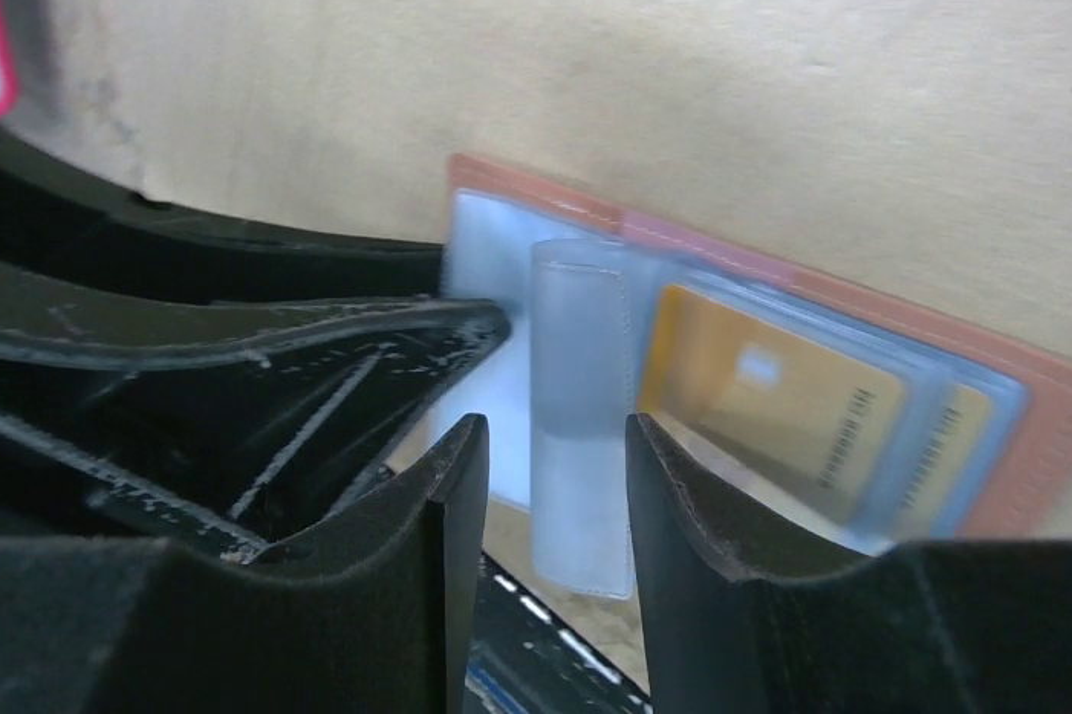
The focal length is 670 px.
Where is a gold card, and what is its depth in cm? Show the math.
Pixel: (782, 399)
Endpoints: (651, 350), (880, 455)
Size in the image = √((880 - 651)² + (455 - 350)²) = 252 px
True size ≈ 5.6 cm
Distance from the camera = focal length · true size / size in the image = 670 · 5.6 / 252 = 14.9 cm
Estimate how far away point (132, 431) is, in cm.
13.0
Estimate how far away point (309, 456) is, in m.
0.158
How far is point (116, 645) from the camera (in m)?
0.031
